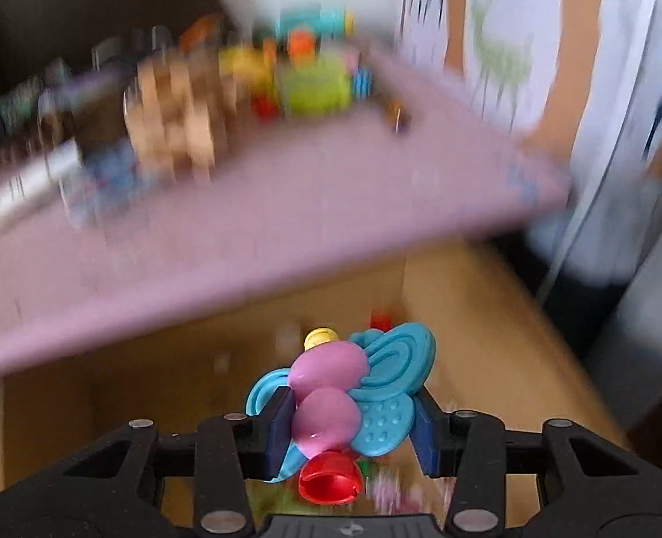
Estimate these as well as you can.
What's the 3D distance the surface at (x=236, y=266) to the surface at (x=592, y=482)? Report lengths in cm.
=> 18.5
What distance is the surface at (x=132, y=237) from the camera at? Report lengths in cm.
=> 23.2
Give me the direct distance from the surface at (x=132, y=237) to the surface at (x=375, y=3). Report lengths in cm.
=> 45.5
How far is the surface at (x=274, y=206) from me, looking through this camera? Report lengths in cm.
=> 24.4
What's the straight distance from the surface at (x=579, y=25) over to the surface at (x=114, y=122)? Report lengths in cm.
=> 32.9
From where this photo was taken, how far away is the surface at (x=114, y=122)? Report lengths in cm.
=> 27.9
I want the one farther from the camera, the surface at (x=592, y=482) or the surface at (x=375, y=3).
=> surface at (x=375, y=3)
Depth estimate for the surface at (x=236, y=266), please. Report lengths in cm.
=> 21.4
